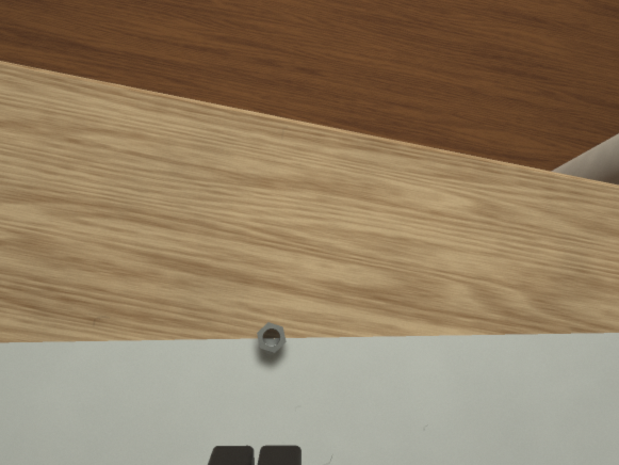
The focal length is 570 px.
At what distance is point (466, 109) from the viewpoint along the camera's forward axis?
101.8 cm

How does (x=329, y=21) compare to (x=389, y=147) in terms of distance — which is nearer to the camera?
(x=389, y=147)

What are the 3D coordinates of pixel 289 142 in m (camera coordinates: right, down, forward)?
(-0.008, -0.035, 0.224)

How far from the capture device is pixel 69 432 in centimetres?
19.7

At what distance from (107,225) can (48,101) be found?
0.053 metres

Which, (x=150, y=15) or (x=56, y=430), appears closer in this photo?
(x=56, y=430)

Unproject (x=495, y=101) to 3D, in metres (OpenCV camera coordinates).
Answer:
(0.338, -0.236, 1.026)

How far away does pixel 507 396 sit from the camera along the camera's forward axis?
213mm

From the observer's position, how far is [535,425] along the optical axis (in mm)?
212

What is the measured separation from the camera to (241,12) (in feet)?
3.321

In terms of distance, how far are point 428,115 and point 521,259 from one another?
826 mm

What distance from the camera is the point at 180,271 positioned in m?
0.211

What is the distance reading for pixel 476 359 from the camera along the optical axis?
8.43 inches

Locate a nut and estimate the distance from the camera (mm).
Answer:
[278,330], 205 mm

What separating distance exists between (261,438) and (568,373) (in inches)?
4.68

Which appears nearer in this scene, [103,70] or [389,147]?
[389,147]

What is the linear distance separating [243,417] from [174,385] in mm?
27

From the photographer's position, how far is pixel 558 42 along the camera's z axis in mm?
1059
